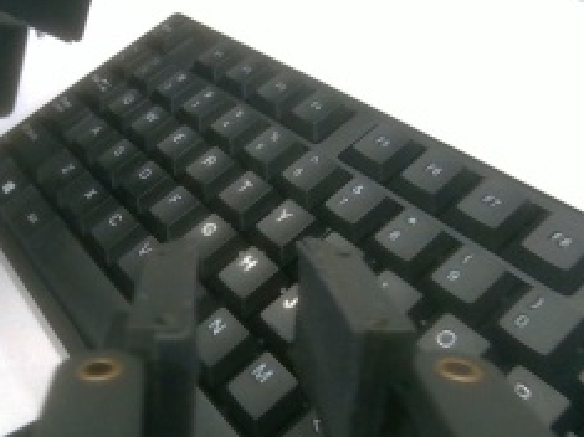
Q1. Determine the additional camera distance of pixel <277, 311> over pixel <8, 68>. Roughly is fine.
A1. 30 millimetres

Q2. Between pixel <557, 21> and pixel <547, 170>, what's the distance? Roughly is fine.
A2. 82 millimetres

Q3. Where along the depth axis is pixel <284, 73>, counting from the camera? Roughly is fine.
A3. 207 millimetres

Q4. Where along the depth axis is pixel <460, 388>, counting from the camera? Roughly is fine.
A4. 70 millimetres

